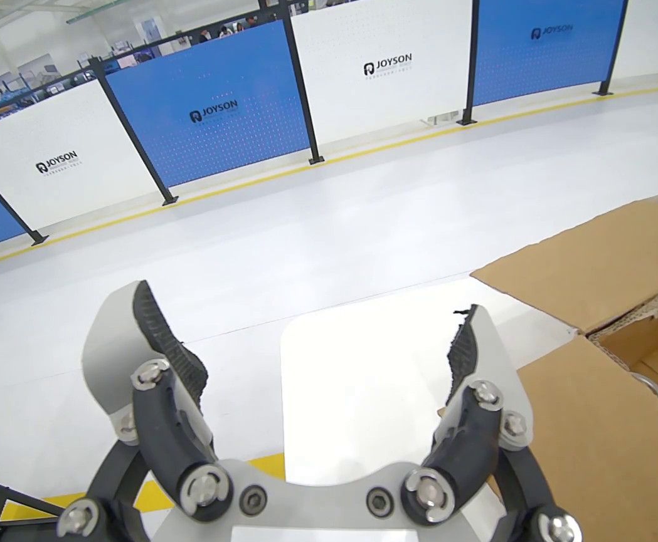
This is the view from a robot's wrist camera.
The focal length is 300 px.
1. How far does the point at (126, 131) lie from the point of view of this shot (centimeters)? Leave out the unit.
238.6
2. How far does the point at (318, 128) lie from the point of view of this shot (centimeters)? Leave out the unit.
266.8
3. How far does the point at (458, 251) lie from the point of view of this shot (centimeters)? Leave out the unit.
155.2
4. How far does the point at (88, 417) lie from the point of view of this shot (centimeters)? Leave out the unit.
111.6
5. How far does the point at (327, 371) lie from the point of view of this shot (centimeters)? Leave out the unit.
52.2
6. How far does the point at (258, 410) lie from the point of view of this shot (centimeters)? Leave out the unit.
106.2
